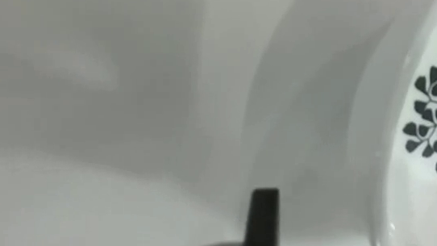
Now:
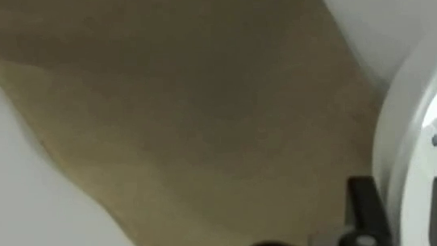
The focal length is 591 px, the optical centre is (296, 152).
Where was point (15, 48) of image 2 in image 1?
out of view
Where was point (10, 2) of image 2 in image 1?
out of view
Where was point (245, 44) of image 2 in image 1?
out of view
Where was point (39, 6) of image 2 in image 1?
out of view
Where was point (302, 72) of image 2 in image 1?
out of view
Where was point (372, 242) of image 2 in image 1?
on the gripper
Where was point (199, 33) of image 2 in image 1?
out of view
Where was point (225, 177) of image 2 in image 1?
out of view
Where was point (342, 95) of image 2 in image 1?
out of view
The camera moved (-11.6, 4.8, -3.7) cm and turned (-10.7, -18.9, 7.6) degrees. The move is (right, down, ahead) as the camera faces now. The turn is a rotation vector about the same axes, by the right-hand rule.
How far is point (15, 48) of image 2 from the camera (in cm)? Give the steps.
Same point in image 1: out of view, so can't triangulate
Depth: about 18.2 cm
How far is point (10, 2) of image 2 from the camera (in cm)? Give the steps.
Same point in image 1: out of view, so can't triangulate
Depth: about 17.7 cm
